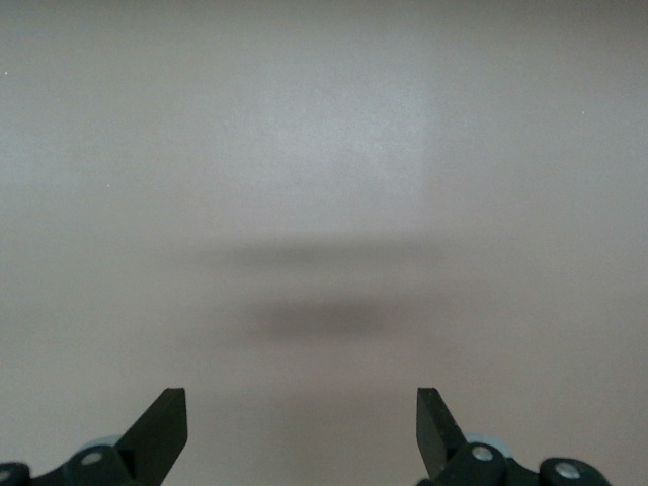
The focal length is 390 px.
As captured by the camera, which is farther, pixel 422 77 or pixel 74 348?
pixel 74 348

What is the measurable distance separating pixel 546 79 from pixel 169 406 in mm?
504

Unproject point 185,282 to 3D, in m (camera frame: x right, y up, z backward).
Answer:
(-0.178, -0.045, -0.493)

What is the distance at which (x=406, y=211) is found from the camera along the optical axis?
47.4 centimetres

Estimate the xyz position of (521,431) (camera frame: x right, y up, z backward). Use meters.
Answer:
(0.256, -0.242, -0.511)

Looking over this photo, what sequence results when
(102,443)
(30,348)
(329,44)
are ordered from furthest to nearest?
(30,348), (329,44), (102,443)

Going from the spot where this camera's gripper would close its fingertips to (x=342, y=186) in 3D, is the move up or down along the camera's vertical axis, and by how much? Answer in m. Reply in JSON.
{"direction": "up", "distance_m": 0.135}

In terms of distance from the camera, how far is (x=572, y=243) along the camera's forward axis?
47.4 centimetres

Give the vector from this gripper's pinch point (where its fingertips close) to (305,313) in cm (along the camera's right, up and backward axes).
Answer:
(-1.7, -2.1, -33.0)

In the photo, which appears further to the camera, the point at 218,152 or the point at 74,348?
the point at 74,348

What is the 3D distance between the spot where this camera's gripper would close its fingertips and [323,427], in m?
0.394

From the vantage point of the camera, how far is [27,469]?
99 millimetres

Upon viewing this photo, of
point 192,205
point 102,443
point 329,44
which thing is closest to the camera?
point 102,443

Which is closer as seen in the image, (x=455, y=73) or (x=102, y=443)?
(x=102, y=443)

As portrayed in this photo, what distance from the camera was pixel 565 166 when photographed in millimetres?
461

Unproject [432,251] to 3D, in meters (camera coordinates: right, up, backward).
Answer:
(0.129, -0.005, -0.480)

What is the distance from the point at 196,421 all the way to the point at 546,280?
485mm

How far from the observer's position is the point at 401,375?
503mm

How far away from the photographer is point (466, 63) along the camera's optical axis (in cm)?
44.7

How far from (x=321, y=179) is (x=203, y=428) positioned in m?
0.364

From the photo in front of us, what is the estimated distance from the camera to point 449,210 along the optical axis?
18.59 inches

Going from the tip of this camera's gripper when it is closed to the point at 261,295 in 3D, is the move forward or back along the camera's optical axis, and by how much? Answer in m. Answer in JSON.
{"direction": "forward", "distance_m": 0.328}

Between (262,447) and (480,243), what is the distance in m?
0.388

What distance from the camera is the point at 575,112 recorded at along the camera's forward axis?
45.2 cm

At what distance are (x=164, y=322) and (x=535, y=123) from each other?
0.514 m

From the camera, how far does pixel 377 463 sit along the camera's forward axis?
0.522m

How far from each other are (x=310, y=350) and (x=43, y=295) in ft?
1.149
